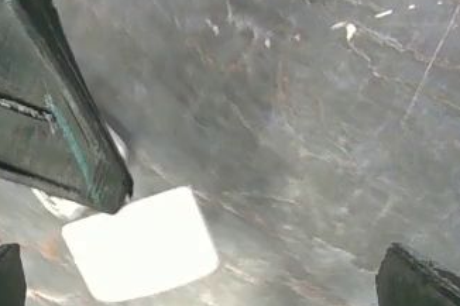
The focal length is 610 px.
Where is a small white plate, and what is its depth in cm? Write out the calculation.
Location: (141, 244)
Edge pixels: (79, 269), (206, 228)
Size in the image = sqrt((206 - 79)^2 + (269 - 228)^2) = 133 px
Real size: about 4.8 cm
Distance from the camera = focal length * real size / size in the image = 610 * 4.8 / 133 = 22.0 cm
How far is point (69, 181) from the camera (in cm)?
20.4
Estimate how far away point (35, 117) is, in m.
0.20
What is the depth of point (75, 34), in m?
0.37
